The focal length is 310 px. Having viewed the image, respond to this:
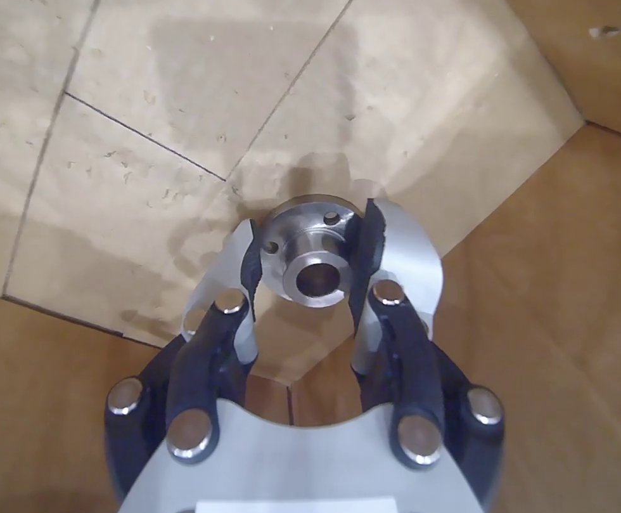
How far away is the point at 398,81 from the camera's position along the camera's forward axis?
0.336 feet

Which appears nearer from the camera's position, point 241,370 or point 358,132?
point 241,370

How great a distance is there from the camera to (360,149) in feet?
0.386

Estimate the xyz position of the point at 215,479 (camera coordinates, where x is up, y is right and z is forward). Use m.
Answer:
(-0.039, -0.017, 0.055)

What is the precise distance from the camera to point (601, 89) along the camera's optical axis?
0.092 metres

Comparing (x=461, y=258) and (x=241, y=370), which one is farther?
(x=461, y=258)

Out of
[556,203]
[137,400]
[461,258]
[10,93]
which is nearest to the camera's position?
[137,400]

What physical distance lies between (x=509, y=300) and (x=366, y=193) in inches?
2.98

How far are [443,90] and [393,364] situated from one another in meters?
0.098

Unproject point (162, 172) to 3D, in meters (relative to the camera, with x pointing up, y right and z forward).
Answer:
(0.032, -0.058, 0.114)

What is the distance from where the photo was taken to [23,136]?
0.326ft

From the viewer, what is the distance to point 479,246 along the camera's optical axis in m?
0.147

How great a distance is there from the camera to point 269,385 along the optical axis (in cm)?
21.1

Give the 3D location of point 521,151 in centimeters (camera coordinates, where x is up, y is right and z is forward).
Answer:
(4.6, 9.3, 12.6)

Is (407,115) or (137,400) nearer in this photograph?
(137,400)

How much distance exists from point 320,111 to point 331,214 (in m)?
0.040

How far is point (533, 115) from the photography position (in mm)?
116

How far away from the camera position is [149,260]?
0.140m

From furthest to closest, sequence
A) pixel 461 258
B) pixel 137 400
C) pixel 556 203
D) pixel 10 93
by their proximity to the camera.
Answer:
pixel 461 258 → pixel 556 203 → pixel 10 93 → pixel 137 400

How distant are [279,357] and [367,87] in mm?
163

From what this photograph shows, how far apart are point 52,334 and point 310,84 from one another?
169 mm

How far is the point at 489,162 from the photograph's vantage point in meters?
0.128

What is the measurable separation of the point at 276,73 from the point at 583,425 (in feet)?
0.496
